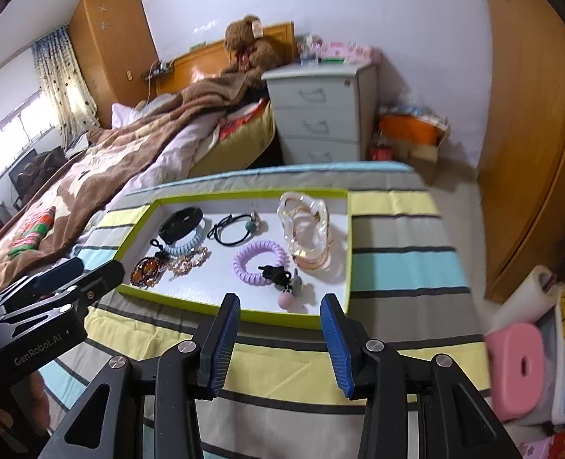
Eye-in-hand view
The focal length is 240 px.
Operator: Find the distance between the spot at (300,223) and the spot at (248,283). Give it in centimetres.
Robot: 7.8
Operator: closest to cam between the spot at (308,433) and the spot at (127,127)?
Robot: spot at (308,433)
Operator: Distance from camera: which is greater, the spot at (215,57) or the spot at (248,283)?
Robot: spot at (215,57)
